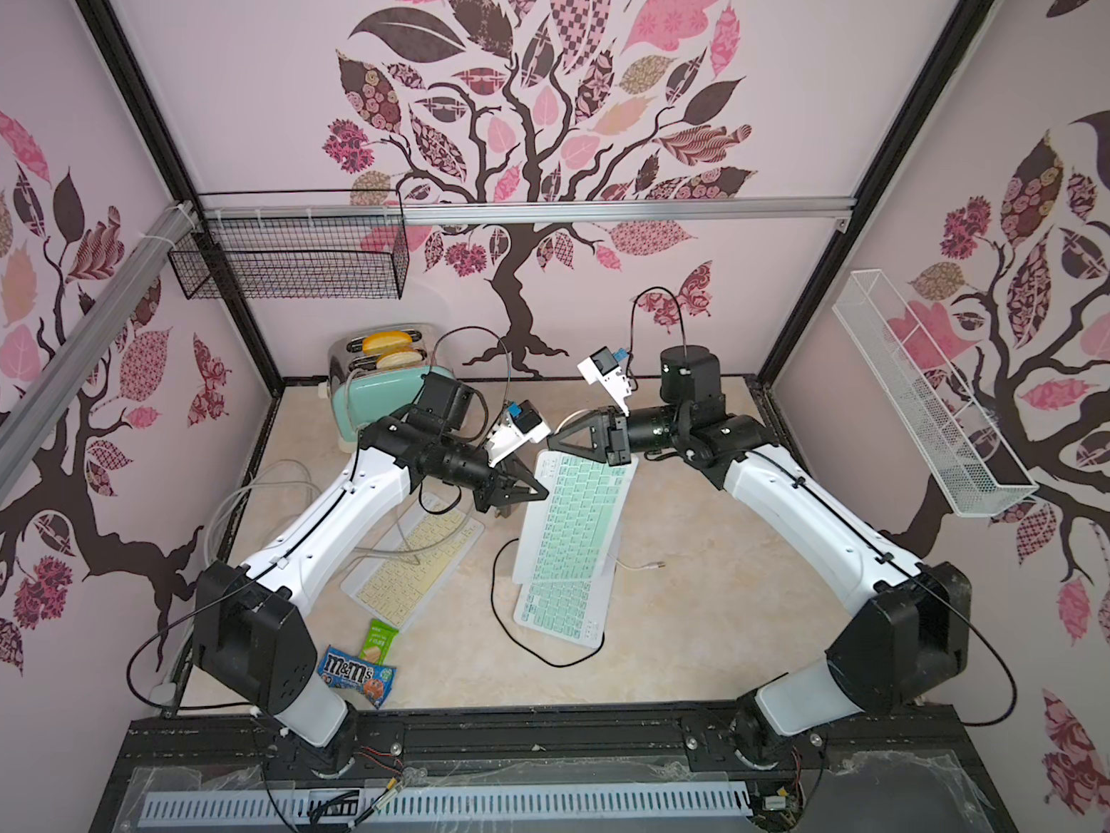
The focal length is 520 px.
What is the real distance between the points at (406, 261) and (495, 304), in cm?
22.6
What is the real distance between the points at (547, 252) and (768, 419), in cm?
63.7
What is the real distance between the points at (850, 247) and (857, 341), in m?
0.209
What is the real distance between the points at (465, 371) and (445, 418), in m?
0.637
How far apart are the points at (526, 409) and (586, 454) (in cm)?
10.2
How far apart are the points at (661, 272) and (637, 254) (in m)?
0.068
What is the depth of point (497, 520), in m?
0.988
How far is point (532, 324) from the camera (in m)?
1.173
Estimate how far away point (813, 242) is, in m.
1.019
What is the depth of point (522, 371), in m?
1.260
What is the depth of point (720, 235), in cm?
100.8
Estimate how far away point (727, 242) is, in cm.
101.2
